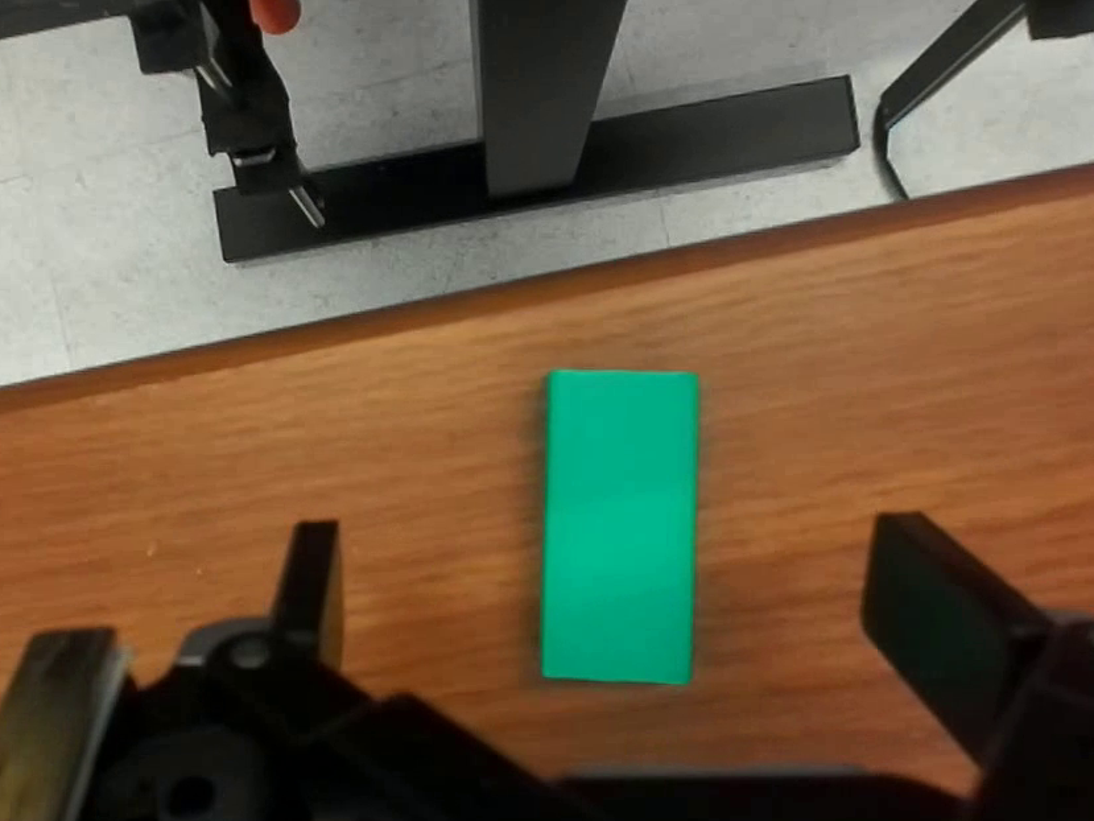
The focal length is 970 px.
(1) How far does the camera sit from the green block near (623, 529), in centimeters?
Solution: Its depth is about 20.2 cm.
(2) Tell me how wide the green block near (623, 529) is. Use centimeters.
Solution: Approximately 3.1 cm.
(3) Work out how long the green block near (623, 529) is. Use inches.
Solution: I'd put the green block near (623, 529) at 2.6 in.
